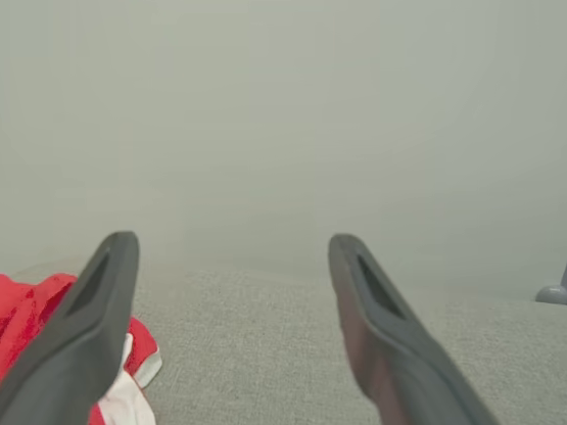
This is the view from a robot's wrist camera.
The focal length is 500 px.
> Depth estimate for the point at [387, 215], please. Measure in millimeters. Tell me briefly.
Looks like 716 mm.
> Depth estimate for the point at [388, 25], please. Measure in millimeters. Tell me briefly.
Looks like 626 mm.
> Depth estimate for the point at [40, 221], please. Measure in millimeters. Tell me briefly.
Looks like 809 mm.
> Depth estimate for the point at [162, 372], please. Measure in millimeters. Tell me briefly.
Looks like 316 mm.
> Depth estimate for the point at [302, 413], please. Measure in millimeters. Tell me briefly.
Looks like 289 mm.
